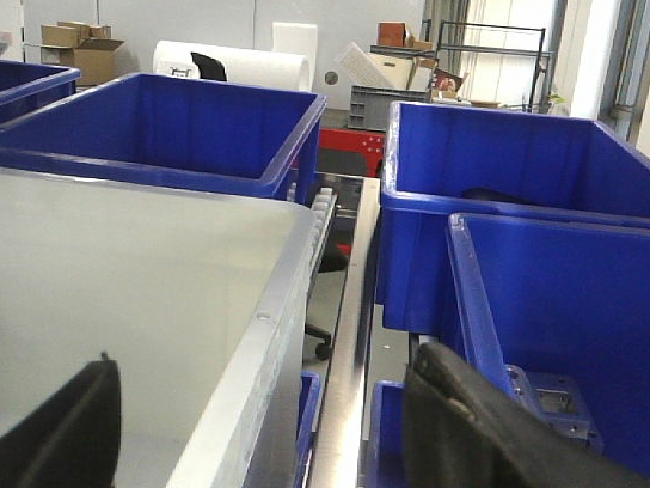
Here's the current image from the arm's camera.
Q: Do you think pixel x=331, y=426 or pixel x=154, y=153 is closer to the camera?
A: pixel x=331, y=426
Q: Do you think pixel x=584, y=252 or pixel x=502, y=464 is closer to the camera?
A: pixel x=502, y=464
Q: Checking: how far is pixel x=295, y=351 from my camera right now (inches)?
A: about 13.8 in
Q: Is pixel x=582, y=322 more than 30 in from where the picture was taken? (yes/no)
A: no
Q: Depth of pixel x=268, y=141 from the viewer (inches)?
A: about 42.3 in
